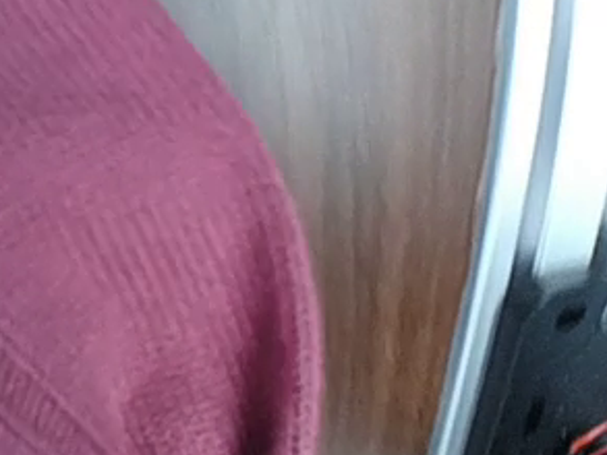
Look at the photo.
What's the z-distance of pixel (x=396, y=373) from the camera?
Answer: ~18.4 cm
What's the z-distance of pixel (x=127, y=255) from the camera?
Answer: ~9.6 cm
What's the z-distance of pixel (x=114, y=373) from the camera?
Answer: ~9.3 cm
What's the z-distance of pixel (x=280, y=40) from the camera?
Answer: ~13.3 cm
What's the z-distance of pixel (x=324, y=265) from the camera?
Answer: ~16.0 cm
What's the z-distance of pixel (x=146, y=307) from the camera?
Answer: ~9.6 cm
